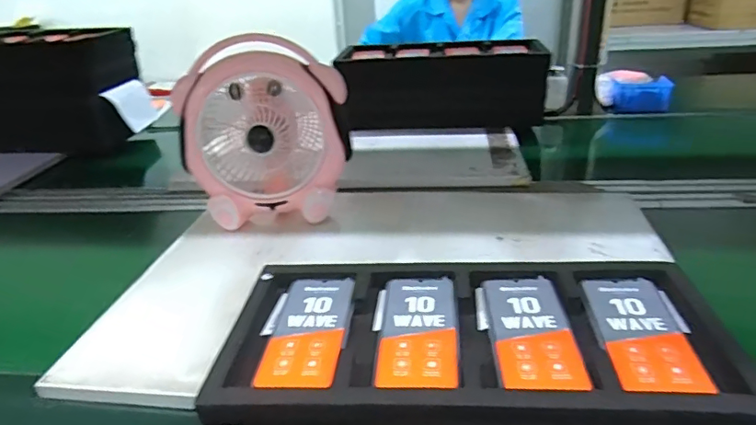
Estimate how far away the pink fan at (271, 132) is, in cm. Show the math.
Edges: (237, 34), (237, 229)
Actual size across the line of sight ≈ 30.1 cm
Size in the image = 229 − 34 = 195 px
Focal length ≈ 520 px
Depth = focal length × actual size ÷ size in the image = 520 × 30.1 ÷ 195 = 80.3 cm
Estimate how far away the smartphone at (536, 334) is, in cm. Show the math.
Edges: (539, 276), (538, 390)
Actual size across the line of sight ≈ 11.5 cm
Size in the image = √((539 − 538)² + (390 − 276)²) = 114 px
Depth = focal length × actual size ÷ size in the image = 520 × 11.5 ÷ 114 = 52.5 cm
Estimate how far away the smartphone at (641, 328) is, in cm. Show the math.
Edges: (581, 282), (717, 392)
Actual size across the line of sight ≈ 17.3 cm
Size in the image = √((717 − 581)² + (392 − 282)²) = 175 px
Depth = focal length × actual size ÷ size in the image = 520 × 17.3 ÷ 175 = 51.4 cm
